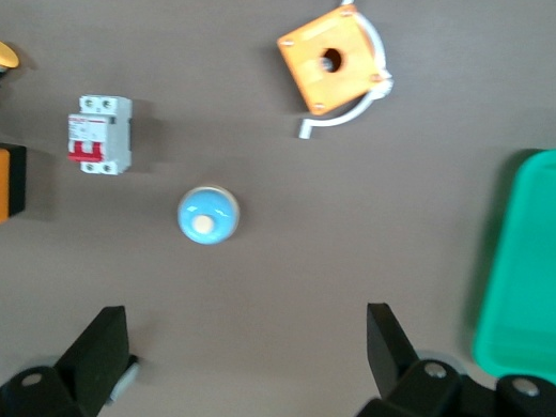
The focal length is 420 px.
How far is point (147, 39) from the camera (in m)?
0.434
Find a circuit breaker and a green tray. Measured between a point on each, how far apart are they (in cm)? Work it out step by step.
Circuit breaker: at (98, 144), depth ≈ 38.9 cm
Green tray: at (545, 325), depth ≈ 47.9 cm
Difference in the image plane ≈ 52.6 cm
Depth difference = 47.9 − 38.9 = 9.0 cm
Total distance = √(difference in the image plane² + depth difference²) = √(52.6² + 9.0²) = 53.4 cm
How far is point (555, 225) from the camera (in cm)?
45.8
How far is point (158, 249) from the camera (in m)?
0.475
